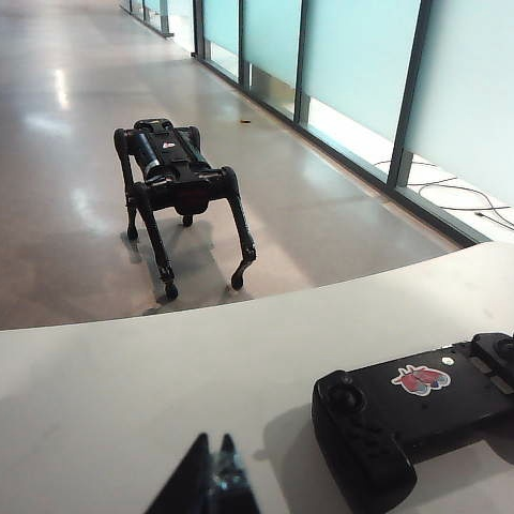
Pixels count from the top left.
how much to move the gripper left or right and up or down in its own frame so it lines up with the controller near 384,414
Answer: 10.7cm right, 21.9cm down.
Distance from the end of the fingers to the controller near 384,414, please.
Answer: 32.6cm.
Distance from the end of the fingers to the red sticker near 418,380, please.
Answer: 37.3cm.
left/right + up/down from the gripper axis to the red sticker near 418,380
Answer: 14.6cm right, 22.3cm down.
